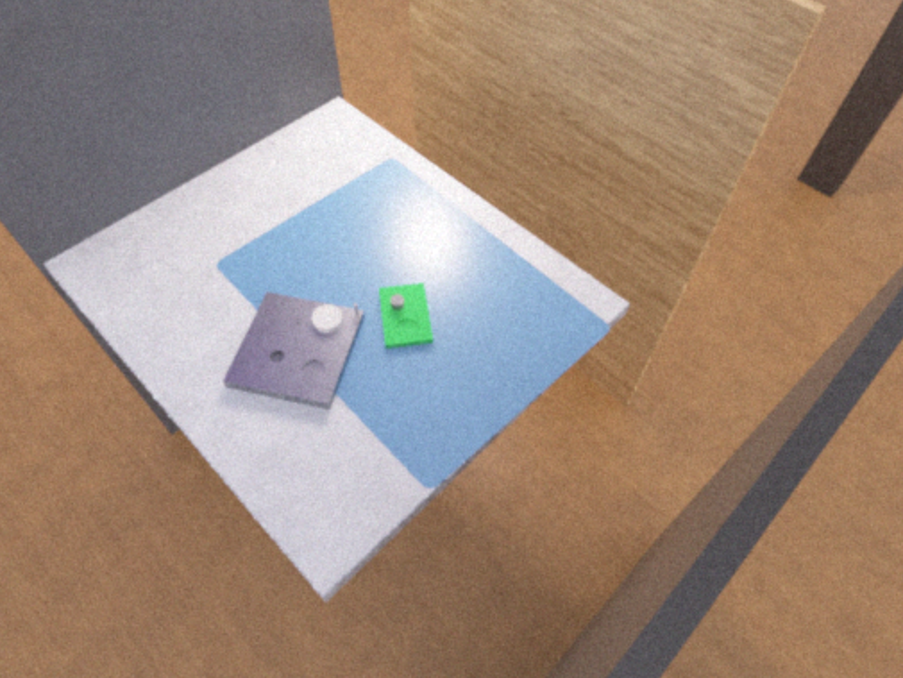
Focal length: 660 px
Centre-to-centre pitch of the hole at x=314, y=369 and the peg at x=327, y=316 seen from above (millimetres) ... 90 millimeters
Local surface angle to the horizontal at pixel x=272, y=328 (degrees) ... 0°
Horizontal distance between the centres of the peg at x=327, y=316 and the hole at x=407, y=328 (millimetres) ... 125 millimeters
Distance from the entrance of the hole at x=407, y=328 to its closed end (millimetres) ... 4 millimeters
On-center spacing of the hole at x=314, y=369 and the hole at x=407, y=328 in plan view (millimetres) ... 158 millimeters
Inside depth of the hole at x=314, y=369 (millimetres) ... 5 millimeters
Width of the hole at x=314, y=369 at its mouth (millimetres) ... 33 millimeters
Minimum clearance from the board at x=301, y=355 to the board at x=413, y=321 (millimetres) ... 28 millimeters
